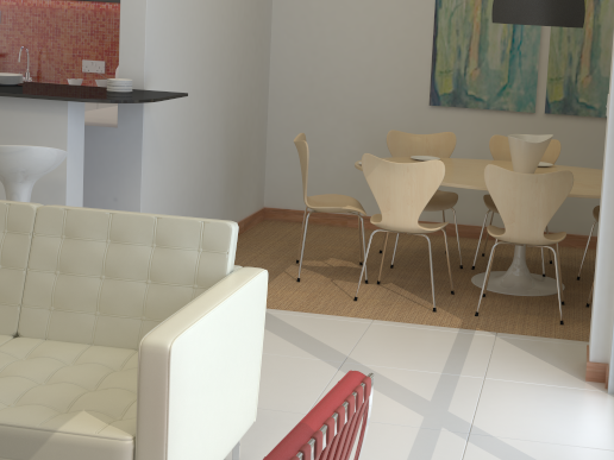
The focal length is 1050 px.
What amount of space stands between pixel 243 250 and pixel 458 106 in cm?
203

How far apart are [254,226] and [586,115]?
2737 mm

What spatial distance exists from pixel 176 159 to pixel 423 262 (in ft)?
6.29

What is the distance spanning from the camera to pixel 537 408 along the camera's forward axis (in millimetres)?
4757

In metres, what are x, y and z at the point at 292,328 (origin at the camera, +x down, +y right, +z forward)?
(0.53, -0.08, 5.81)

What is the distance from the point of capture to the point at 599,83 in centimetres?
781

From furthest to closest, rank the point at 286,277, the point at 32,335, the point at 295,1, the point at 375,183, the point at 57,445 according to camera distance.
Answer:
the point at 295,1 → the point at 286,277 → the point at 375,183 → the point at 32,335 → the point at 57,445

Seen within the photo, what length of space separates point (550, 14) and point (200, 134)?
2436mm

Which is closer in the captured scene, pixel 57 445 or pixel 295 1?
pixel 57 445

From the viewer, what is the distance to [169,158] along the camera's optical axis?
260 inches

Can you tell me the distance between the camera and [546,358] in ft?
17.9

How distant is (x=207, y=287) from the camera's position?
395cm

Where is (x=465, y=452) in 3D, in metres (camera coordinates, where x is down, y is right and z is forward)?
(0.89, 0.64, 4.27)

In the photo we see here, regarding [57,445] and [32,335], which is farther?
[32,335]

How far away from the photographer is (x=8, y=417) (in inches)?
132

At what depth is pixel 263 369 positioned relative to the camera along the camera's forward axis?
204 inches

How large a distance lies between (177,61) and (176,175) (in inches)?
28.5

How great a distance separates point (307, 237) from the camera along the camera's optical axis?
8117mm

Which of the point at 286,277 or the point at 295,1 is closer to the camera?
the point at 286,277

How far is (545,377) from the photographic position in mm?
5160

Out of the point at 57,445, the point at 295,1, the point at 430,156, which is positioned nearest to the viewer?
the point at 57,445

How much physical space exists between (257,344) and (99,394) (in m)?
0.68

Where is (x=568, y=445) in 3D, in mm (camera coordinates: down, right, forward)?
(887, 1079, 4364)
